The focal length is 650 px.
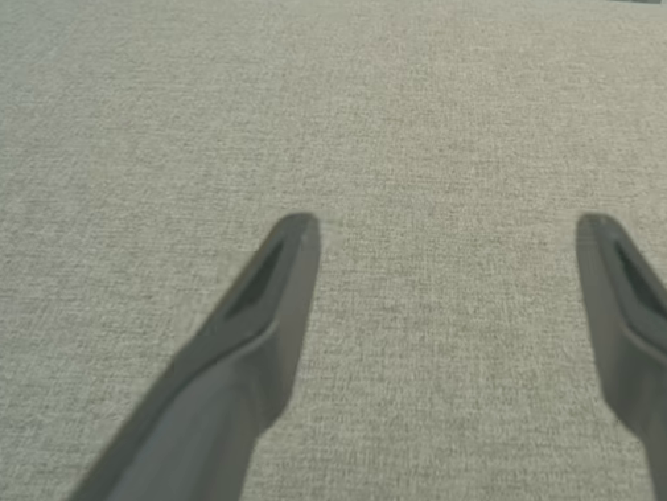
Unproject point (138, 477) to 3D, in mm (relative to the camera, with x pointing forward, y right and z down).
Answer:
(69, -19, 22)

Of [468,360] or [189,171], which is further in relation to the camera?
[189,171]

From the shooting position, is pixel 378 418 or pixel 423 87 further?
pixel 423 87

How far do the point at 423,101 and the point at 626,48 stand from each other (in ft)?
0.441

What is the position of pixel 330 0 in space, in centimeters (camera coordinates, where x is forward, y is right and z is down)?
(39.9, -0.1, -15.8)

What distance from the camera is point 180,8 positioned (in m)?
0.391

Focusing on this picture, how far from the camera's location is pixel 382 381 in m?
0.193

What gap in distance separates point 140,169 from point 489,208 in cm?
13.8

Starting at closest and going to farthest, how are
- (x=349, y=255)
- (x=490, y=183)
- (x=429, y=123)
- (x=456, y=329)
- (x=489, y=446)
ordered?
(x=489, y=446)
(x=456, y=329)
(x=349, y=255)
(x=490, y=183)
(x=429, y=123)

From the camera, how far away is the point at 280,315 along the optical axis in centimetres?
8.7

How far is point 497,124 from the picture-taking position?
27.7cm

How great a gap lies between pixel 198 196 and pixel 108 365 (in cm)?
7.5

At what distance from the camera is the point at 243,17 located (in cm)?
37.5

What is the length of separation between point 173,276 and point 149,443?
0.518 ft

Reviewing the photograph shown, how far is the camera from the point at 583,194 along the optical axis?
24.1 centimetres

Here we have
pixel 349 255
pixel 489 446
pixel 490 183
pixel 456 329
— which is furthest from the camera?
pixel 490 183

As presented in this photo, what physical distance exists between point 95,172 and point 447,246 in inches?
5.60

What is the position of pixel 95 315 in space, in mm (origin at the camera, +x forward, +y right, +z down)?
(216, -73, 19)

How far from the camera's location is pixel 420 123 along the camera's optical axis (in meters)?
0.281

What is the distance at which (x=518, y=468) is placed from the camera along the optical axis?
0.566 feet

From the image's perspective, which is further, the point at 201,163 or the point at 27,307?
the point at 201,163

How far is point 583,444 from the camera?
0.174 metres

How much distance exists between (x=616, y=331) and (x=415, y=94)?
0.234 m
